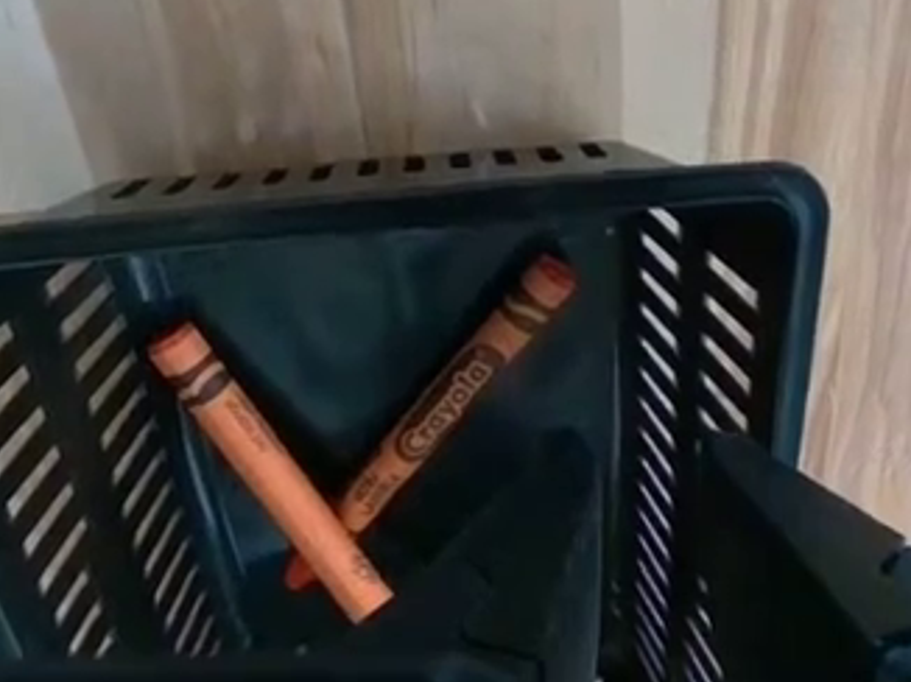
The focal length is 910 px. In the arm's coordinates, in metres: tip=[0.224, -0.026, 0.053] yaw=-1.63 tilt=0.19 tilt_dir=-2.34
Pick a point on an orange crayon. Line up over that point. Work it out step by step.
Orange crayon: pixel (537, 297)
Going straight down, the gripper lands at: (586, 254)
Gap right in the picture ≈ -0.010 m
Gap up in the picture ≈ -0.005 m
Picture right, in the arm's axes = (cos(yaw), sin(yaw)) = (cos(-1.63), sin(-1.63)) = (-0.059, -0.998)
Picture up, in the arm's axes = (-sin(yaw), cos(yaw)) = (0.998, -0.059)
Move = gap right · picture right + gap up · picture up = -0.010 · (-0.059, -0.998) + (-0.005) · (0.998, -0.059) = (-0.004, 0.010) m
Goal = tip + move = (0.224, -0.026) + (-0.004, 0.010) = (0.220, -0.016) m
Length of the move = √((-0.004)² + 0.010²) = 0.011 m
Lined up to begin with (within 0.02 m)? 0.011 < 0.02, so yes
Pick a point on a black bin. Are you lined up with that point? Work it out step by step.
Black bin: pixel (339, 266)
Going straight down, the gripper lands at: (586, 254)
Gap right in the picture ≈ -0.044 m
Gap up in the picture ≈ 0.001 m
Picture right, in the arm's axes = (cos(yaw), sin(yaw)) = (cos(-1.63), sin(-1.63)) = (-0.059, -0.998)
Picture up, in the arm's axes = (-sin(yaw), cos(yaw)) = (0.998, -0.059)
Move = gap right · picture right + gap up · picture up = -0.044 · (-0.059, -0.998) + 0.001 · (0.998, -0.059) = (0.004, 0.044) m
Goal = tip + move = (0.224, -0.026) + (0.004, 0.044) = (0.228, 0.018) m
Length of the move = √(0.004² + 0.044²) = 0.044 m
Lined up (within 0.02 m)? 0.044 ≥ 0.02, so no
